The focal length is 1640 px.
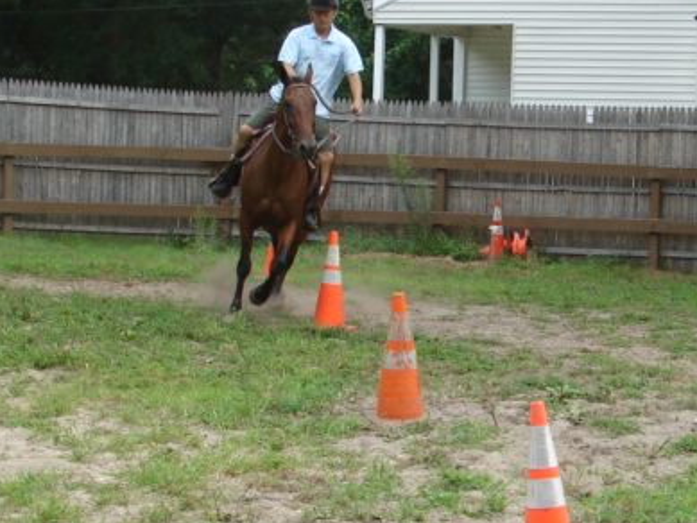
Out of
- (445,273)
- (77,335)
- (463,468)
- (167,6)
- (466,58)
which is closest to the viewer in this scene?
(463,468)

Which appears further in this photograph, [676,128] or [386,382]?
[676,128]

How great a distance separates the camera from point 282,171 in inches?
529

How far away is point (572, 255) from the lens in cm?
2110

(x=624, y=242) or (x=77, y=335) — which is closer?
(x=77, y=335)

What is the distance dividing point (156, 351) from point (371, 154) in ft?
34.0

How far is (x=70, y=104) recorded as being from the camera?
21.6 metres

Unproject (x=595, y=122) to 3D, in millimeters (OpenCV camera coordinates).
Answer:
(3170, -1781, 20911)

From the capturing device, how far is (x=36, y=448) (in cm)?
833

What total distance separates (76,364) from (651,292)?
8.40 m

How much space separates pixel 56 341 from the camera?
1164cm

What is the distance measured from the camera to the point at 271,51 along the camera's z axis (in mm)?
42500

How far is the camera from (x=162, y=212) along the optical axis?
847 inches

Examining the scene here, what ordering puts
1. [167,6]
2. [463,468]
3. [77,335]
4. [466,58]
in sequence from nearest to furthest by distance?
[463,468] → [77,335] → [466,58] → [167,6]

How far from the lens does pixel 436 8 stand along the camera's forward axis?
2458 cm

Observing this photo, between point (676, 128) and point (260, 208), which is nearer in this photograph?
point (260, 208)

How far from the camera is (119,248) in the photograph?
67.4 ft

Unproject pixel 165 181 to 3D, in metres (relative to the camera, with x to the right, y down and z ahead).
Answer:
(-2.42, -1.06, 21.82)

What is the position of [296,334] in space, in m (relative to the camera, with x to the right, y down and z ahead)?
(-0.39, 0.55, 12.40)

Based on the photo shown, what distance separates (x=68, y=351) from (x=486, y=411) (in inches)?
120

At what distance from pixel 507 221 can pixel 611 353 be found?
342 inches

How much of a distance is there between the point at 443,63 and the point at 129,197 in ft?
64.2

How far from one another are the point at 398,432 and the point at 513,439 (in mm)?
632
